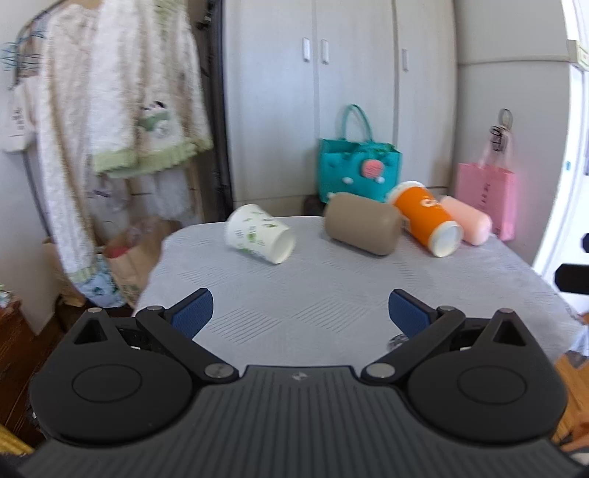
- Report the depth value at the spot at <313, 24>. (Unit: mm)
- 826 millimeters.
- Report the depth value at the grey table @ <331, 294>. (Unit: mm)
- 322 millimeters.
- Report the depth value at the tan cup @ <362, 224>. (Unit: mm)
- 380 millimeters.
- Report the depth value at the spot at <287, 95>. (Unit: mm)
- 942 millimeters.
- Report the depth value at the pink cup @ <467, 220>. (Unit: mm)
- 409 millimeters.
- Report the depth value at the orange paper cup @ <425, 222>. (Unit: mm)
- 394 millimeters.
